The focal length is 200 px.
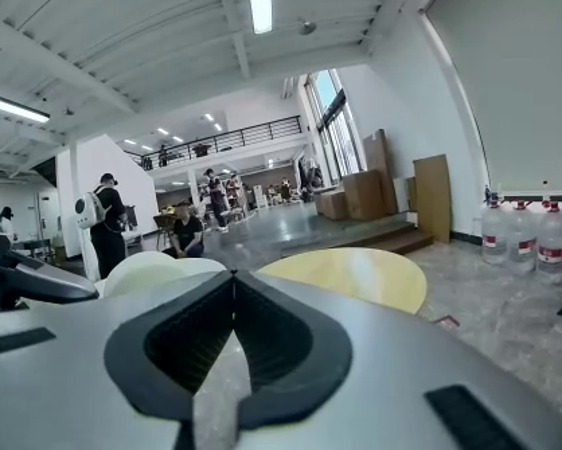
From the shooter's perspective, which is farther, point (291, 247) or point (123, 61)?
point (291, 247)

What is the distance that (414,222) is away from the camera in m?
2.59

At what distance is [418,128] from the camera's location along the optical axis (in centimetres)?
208.7

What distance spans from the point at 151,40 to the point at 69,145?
2.65 m

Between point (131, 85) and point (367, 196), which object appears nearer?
point (131, 85)

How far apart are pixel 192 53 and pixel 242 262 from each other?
107.90 inches

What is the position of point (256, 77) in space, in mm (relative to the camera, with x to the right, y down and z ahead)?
(-256, -1926, 2210)

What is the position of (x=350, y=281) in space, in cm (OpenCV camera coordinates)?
(21.0, 17.3, 63.6)

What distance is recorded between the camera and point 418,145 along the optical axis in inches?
86.66

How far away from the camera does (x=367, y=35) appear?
6.364ft

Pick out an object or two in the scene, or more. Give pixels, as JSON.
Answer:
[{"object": "plate", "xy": [140, 272]}]

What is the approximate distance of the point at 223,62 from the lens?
1.96 metres

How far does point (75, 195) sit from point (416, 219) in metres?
5.14

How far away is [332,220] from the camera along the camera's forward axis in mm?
3305

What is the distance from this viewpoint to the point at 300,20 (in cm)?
134.2

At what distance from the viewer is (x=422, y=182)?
230.4 cm

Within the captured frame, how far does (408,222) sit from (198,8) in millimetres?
3370
